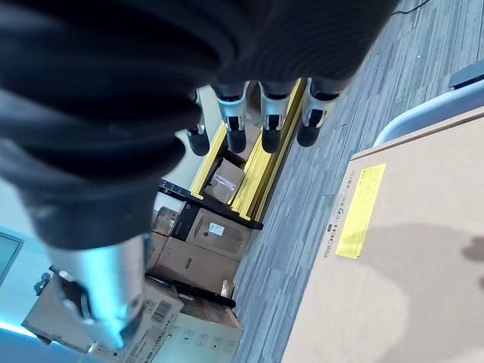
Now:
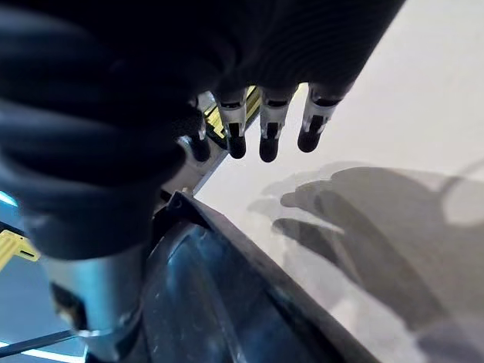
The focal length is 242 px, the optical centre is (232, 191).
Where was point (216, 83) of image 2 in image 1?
on the gripper
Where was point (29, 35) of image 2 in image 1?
on the gripper
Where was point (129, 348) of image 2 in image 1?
on the gripper
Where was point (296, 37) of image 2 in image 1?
on the gripper
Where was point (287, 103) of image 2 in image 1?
on the gripper
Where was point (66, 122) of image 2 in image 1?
on the gripper
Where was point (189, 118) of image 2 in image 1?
on the gripper
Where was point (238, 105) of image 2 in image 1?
on the gripper
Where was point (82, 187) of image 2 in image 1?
on the gripper
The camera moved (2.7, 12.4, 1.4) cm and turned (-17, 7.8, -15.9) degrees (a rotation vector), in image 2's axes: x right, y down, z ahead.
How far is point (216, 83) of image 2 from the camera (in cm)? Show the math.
In image 1: it moves with the camera, so can't triangulate
Depth by eye ~ 6.7 cm
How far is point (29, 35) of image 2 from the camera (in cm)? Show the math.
In image 1: it moves with the camera, so can't triangulate
Depth by eye ~ 4.0 cm
